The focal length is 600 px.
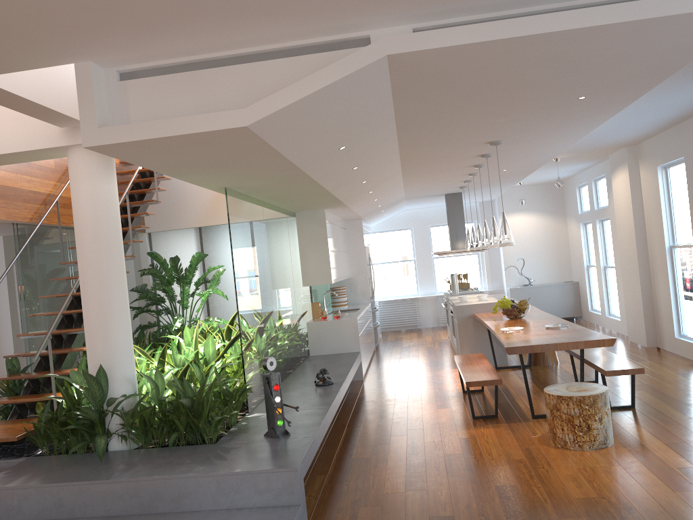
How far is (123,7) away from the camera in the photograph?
2.54m

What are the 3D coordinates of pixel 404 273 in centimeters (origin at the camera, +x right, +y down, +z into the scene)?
(125, 28, 1292)

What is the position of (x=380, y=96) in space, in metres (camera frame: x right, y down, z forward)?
(0.20, -0.98, 3.59)

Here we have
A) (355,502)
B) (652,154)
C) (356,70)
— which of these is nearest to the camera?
(356,70)

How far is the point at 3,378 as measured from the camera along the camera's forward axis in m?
5.16

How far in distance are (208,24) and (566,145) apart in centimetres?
455

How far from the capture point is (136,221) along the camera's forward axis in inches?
280

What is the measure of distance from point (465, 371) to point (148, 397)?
289 cm

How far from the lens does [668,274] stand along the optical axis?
742 centimetres

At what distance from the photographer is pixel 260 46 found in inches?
124

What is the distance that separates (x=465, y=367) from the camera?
595cm

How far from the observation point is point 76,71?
10.2 feet

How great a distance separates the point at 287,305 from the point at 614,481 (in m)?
4.01

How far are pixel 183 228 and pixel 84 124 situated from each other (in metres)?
5.65

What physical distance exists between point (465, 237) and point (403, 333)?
297 cm

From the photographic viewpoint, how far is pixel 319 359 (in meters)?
7.48

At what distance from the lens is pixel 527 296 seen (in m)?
11.6

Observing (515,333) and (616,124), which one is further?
(616,124)

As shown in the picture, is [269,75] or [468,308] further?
[468,308]

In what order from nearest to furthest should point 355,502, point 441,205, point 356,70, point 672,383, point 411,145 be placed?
1. point 356,70
2. point 355,502
3. point 411,145
4. point 672,383
5. point 441,205

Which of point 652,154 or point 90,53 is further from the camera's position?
point 652,154

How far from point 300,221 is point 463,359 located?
285cm

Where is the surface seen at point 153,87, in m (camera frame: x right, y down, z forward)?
(-1.03, -0.92, 3.21)
